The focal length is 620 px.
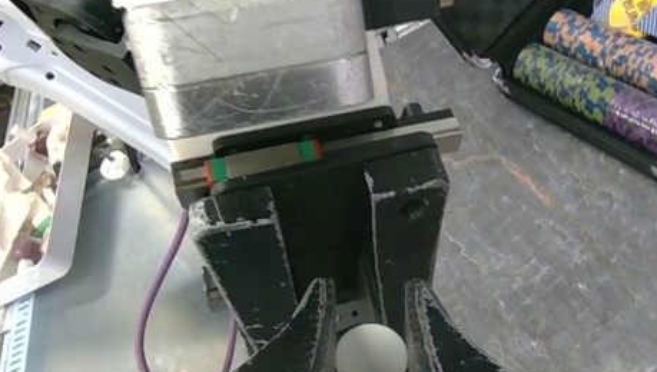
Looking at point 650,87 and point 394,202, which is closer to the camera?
point 394,202

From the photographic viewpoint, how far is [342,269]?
194 millimetres

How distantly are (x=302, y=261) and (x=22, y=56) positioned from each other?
347 mm

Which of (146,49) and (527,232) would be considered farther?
(527,232)

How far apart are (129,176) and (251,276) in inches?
28.80

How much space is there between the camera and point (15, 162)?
37.48 inches

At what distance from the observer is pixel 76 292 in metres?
0.79

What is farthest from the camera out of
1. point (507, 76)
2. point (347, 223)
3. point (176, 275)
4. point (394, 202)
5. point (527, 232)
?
point (176, 275)

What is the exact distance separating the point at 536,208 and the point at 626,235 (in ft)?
0.26

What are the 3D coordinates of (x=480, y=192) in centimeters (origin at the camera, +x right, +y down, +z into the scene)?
(14.0, 0.6, 56.2)

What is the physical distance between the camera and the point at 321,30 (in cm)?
11.3

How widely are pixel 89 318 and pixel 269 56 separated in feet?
2.35

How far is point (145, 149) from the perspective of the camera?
0.49 metres

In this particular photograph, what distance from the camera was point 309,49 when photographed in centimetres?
11.4

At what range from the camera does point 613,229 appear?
1.569ft

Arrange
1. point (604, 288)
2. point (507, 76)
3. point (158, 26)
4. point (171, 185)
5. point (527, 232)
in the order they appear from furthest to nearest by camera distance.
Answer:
point (171, 185), point (507, 76), point (527, 232), point (604, 288), point (158, 26)

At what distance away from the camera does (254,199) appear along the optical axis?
0.16 m

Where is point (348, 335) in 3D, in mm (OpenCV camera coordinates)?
(4, 31, 128)

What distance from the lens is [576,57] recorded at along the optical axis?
0.54 meters

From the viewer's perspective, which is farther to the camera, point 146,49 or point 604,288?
point 604,288

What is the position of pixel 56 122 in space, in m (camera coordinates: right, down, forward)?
(-0.384, -0.089, 0.921)

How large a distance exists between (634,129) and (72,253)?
659mm

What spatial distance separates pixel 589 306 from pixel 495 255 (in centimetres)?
9.1
